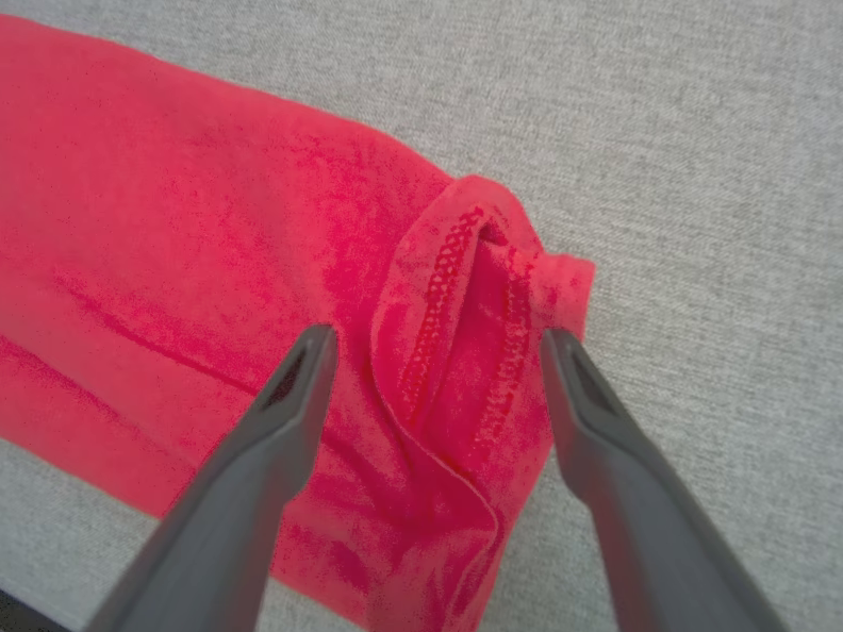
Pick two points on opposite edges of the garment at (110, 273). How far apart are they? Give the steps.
Actual span ~ 12.8 cm
Endpoints: (34, 450), (197, 75)
Span in pixels = sqrt((197 - 34)**2 + (450 - 75)**2) = 409 px
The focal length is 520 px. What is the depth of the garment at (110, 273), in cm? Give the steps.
Distance from the camera = focal length * actual span / span in pixels = 520 * 12.8 / 409 = 16.3 cm
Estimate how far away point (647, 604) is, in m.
0.061
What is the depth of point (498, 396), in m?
0.121
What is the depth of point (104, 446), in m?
0.156
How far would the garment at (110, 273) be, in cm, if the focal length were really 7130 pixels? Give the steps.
Distance from the camera = focal length * actual span / span in pixels = 7130 * 12.8 / 409 = 223.1 cm
